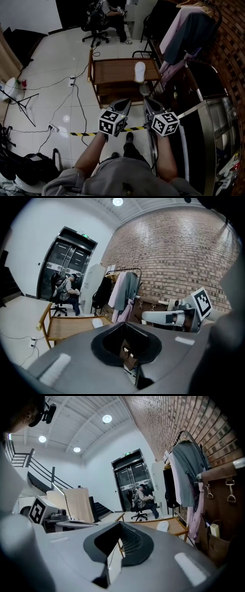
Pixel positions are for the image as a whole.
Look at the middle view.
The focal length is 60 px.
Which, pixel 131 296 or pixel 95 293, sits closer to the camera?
pixel 131 296

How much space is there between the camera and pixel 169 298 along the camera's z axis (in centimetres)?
71.8

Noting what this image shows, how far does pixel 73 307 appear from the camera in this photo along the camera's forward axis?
1.587m

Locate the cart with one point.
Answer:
(65, 328)

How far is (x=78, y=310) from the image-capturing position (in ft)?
5.059

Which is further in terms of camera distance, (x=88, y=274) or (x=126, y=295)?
(x=88, y=274)

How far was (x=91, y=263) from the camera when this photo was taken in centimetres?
246.1

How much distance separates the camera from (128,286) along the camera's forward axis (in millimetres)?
809

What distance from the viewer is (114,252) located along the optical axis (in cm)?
195.7

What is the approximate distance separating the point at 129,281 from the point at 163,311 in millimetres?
576

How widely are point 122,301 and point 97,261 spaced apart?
3011mm

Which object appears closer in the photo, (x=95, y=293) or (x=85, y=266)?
(x=95, y=293)

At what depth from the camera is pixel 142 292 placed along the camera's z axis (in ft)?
3.369

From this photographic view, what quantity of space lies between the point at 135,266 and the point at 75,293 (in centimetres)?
178.7

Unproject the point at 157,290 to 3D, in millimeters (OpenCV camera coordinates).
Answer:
(553, -75, 859)

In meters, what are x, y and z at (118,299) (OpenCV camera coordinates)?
(-0.051, 0.061, 0.697)

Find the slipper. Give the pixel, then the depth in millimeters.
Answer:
(97, 322), 546 millimeters

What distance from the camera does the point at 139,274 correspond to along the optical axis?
1.125 metres

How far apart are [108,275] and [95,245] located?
8.828 feet
